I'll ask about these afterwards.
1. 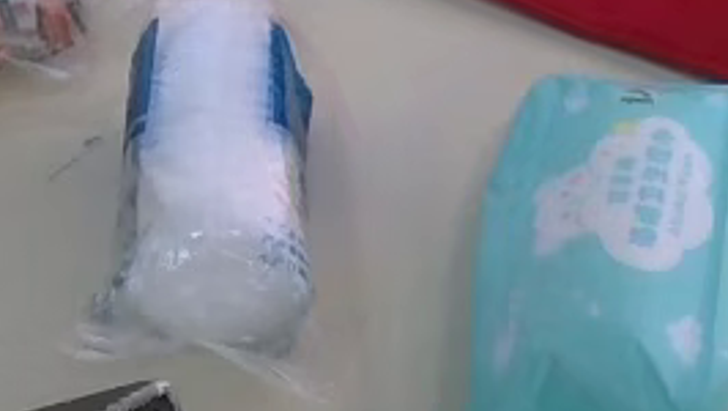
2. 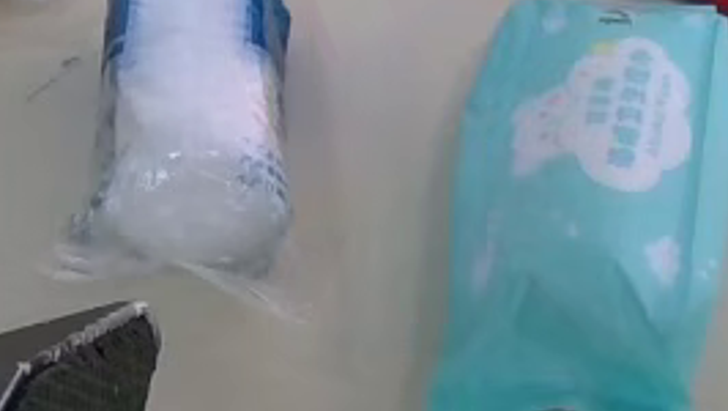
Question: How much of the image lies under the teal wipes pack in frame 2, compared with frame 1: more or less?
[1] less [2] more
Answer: [2]

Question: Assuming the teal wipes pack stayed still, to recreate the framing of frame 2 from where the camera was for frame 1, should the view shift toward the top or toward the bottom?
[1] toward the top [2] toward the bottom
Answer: [2]

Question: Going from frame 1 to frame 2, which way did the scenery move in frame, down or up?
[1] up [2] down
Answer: [1]

